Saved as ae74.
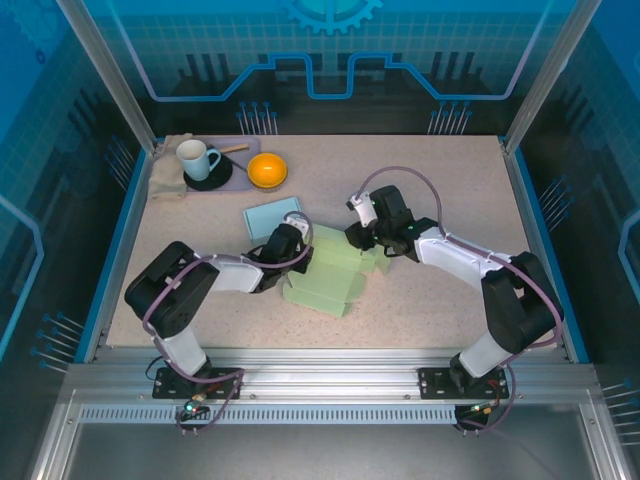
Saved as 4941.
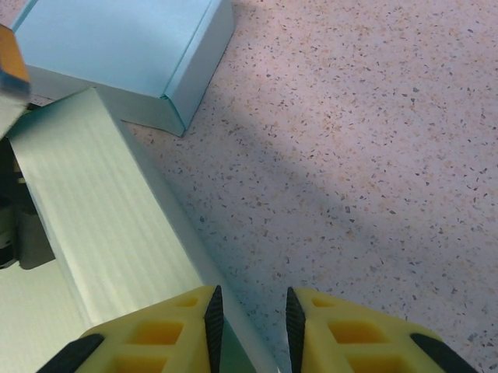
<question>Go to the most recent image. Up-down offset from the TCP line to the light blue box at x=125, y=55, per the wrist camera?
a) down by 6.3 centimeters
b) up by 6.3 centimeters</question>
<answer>b) up by 6.3 centimeters</answer>
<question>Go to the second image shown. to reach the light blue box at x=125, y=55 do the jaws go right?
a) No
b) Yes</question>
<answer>a) No</answer>
